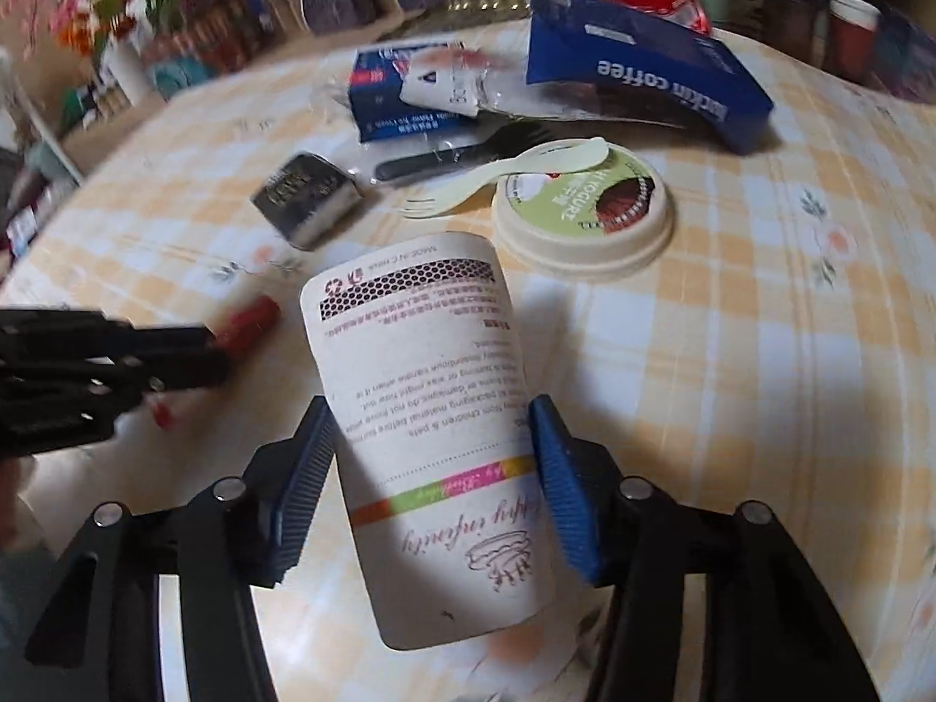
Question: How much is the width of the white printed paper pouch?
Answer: 5 cm.

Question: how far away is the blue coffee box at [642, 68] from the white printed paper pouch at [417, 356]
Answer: 18 cm.

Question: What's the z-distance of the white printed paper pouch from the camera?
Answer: 11 cm.

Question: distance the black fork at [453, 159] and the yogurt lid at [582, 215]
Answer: 9 cm.

